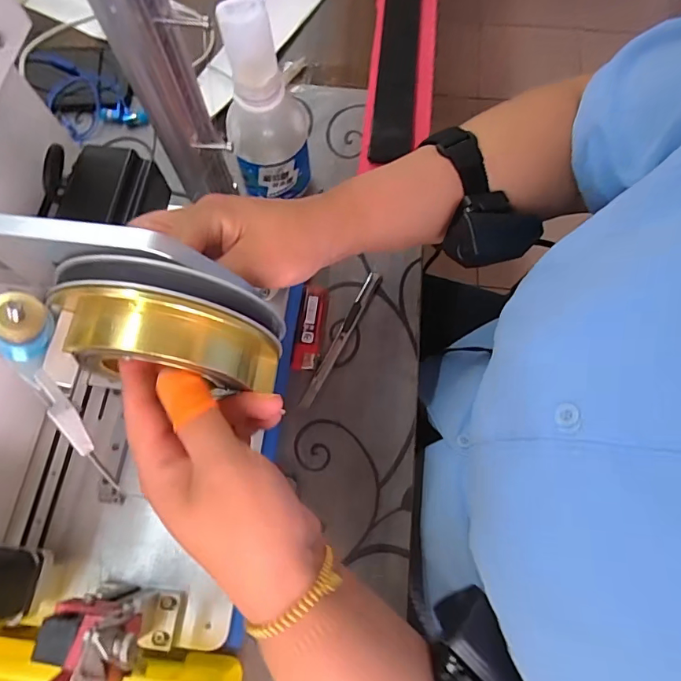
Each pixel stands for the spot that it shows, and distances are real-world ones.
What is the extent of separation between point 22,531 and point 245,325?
0.253 m

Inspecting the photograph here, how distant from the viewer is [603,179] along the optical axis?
31.3 cm

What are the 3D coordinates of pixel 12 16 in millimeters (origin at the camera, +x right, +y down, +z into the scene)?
(-181, -179, 257)

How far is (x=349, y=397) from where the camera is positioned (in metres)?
0.395

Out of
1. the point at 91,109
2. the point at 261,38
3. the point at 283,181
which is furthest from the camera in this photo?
the point at 91,109

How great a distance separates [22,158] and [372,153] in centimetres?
28.9

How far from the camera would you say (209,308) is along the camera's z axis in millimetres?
214

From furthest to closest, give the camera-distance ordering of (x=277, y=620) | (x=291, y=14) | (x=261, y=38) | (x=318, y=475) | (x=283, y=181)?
(x=291, y=14) > (x=283, y=181) > (x=318, y=475) > (x=261, y=38) > (x=277, y=620)

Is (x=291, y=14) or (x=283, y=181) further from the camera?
(x=291, y=14)

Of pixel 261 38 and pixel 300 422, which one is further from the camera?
pixel 300 422

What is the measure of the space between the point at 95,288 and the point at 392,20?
529 millimetres

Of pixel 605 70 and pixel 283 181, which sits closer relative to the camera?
pixel 605 70

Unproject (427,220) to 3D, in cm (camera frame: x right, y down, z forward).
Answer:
(6.3, -8.7, 33.8)

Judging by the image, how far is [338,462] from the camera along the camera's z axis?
38.0cm

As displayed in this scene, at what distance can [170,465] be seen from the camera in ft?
0.737

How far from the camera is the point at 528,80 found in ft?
5.159

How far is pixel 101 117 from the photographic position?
0.494 m

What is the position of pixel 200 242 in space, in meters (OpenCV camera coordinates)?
(-0.080, -0.056, 0.265)

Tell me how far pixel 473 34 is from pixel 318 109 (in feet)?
3.741

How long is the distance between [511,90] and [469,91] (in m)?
0.155

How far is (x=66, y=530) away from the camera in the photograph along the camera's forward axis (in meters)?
0.349

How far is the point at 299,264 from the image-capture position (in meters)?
0.285

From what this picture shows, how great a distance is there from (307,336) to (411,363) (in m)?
0.095
